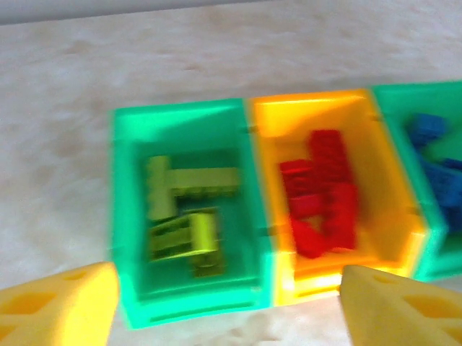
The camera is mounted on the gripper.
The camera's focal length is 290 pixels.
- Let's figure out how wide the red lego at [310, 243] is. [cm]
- Best guess: 2.5 centimeters.
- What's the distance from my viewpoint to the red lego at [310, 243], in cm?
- Around 25.8 centimeters.
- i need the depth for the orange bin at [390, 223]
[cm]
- The depth is 24.8 centimeters.
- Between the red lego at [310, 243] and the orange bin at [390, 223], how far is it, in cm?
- Best guess: 7.1 centimeters.
